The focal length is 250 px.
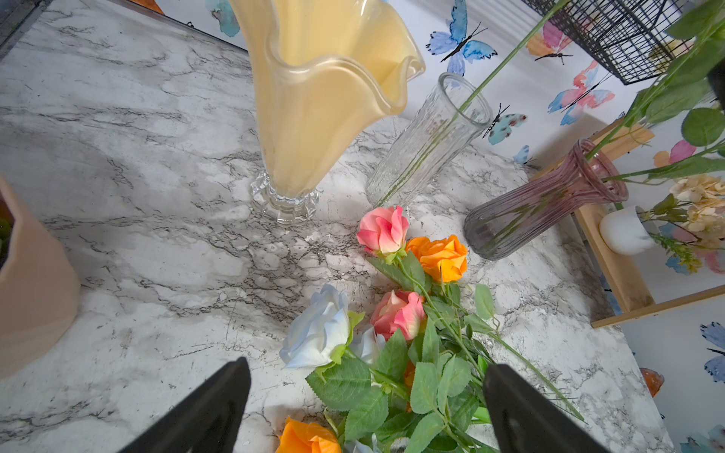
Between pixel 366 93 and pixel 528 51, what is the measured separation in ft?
1.686

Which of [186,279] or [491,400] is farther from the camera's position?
[186,279]

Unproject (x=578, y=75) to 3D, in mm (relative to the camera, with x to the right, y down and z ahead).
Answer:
(451, -310, 539)

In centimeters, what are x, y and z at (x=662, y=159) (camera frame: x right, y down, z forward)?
(70.5, -15.9, 60.2)

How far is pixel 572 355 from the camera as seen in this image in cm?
47.9

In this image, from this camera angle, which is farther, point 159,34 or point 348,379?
point 159,34

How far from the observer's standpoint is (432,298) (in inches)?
12.65

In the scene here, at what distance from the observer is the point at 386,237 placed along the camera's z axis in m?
0.302

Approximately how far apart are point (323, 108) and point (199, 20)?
0.421 m

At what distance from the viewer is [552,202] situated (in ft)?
1.207

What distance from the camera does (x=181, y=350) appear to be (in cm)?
24.1

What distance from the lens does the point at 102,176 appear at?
27.0 cm

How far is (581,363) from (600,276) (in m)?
0.282

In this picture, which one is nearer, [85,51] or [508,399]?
[508,399]

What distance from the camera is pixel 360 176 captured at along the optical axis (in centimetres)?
43.1

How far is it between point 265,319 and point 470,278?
334 millimetres

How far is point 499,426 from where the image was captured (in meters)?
0.084

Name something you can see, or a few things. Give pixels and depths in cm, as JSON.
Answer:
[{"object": "purple vase", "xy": [544, 201], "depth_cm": 37.2}, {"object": "yellow ruffled vase", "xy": [314, 99], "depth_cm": 16.8}]
